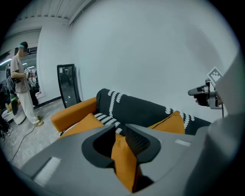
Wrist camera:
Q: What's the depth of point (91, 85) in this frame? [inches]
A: roughly 34.7 in
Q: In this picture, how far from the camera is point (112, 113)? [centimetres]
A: roughly 64.0 cm
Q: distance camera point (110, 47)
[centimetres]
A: roughly 52.4 cm
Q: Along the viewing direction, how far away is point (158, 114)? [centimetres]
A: roughly 42.2 cm
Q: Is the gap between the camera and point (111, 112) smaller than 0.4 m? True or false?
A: false
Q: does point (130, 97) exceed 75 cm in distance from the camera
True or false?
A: false
